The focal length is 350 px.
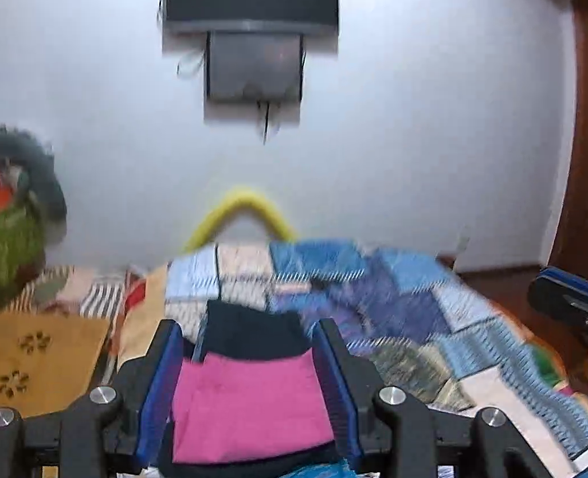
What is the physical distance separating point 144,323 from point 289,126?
1109mm

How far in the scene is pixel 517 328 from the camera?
0.65m

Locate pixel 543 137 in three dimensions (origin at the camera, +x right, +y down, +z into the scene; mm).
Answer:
(1655, -647, 1805)

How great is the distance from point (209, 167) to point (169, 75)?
0.45 metres

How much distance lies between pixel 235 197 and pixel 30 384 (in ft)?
3.95

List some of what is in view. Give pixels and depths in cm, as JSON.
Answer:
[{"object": "patchwork bedspread", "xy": [435, 329], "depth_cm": 71.7}, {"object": "pink pants", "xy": [246, 406], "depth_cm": 44.2}, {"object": "dark garment", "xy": [252, 338], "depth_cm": 57.5}, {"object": "wooden board", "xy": [16, 380], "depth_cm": 48.3}]

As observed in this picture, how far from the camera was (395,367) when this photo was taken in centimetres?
54.8

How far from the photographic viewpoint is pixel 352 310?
778 millimetres

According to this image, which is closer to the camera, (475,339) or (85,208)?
(475,339)

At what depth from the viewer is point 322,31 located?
1.31 metres

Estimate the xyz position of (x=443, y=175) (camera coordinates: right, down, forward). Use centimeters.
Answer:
(80.9, -33.6, 174.8)

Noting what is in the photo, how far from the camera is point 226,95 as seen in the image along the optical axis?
1.33 m

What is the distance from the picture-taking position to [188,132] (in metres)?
1.43

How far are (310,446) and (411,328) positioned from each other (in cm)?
42.1

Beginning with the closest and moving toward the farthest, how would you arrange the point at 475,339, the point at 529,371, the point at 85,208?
the point at 529,371 → the point at 475,339 → the point at 85,208

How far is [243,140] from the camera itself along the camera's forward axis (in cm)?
149.1

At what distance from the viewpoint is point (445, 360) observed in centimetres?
61.9

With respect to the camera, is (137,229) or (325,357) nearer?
(325,357)
